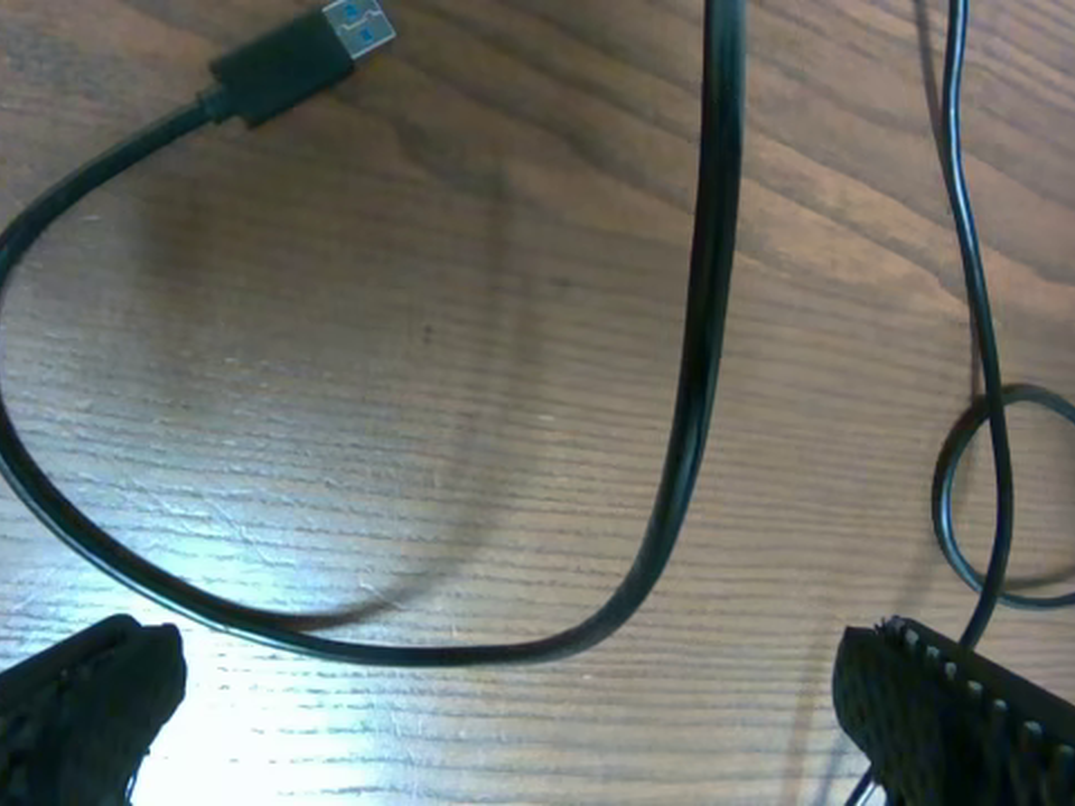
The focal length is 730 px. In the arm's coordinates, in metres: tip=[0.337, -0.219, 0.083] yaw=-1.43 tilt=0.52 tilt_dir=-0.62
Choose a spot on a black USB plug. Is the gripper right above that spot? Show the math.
Black USB plug: pixel (301, 57)
Where the gripper would land: (373, 507)
Error right in the picture ≈ -0.017 m
Error up in the picture ≈ 0.102 m
Picture right, in the arm's axes = (cos(yaw), sin(yaw)) = (cos(-1.43), sin(-1.43)) = (0.140, -0.990)
Picture up, in the arm's axes = (-sin(yaw), cos(yaw)) = (0.990, 0.140)
Move = error right × picture right + error up × picture up = -0.017 × (0.140, -0.990) + 0.102 × (0.990, 0.140) = (0.099, 0.031) m
Target = tip + move = (0.337, -0.219) + (0.099, 0.031) = (0.436, -0.188) m
Length of the move = √(0.099² + 0.031²) = 0.104 m
Lined up (within 0.02 m)? 0.104 ≥ 0.02, so no
